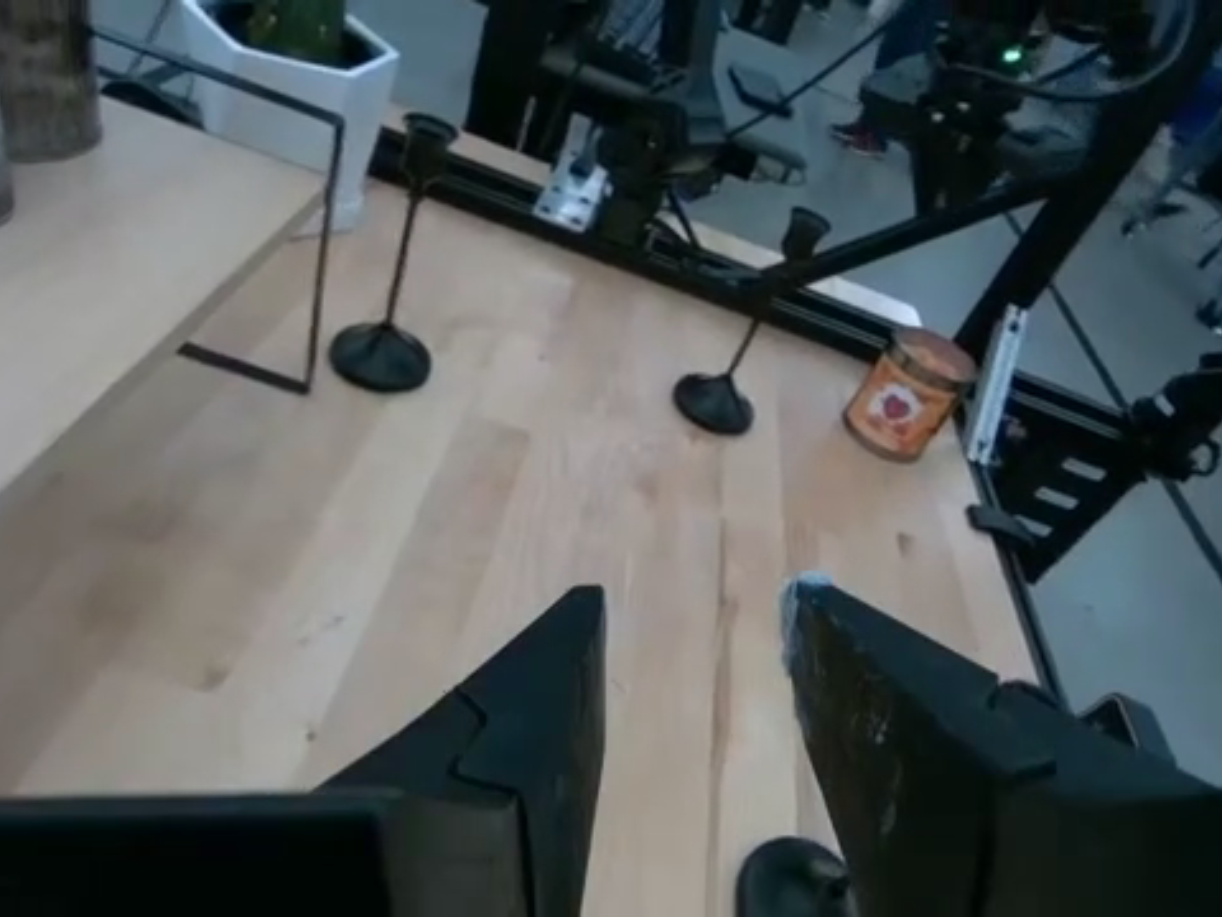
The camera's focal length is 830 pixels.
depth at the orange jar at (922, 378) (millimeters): 661
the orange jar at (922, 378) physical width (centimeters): 7.3
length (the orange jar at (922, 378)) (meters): 0.110
